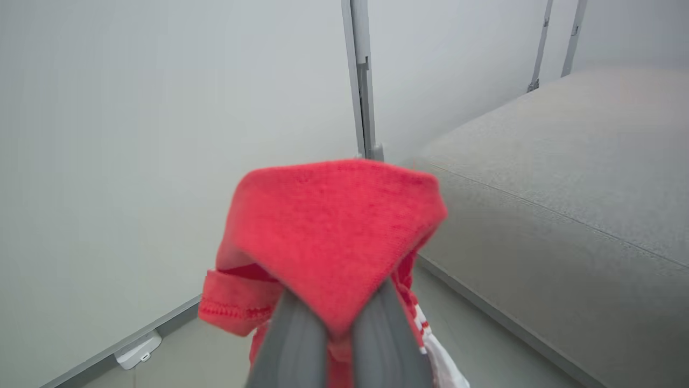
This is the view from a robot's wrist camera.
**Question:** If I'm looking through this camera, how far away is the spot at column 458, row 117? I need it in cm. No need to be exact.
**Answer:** 105 cm.

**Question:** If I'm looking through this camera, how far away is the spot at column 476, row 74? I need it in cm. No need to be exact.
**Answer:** 101 cm.

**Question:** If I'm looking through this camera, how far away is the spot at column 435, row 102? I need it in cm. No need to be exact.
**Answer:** 92 cm.

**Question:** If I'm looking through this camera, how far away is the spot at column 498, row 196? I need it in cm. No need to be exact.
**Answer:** 41 cm.

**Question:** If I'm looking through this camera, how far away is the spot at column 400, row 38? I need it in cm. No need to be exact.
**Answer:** 73 cm.

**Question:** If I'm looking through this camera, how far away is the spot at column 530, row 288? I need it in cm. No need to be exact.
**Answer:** 39 cm.

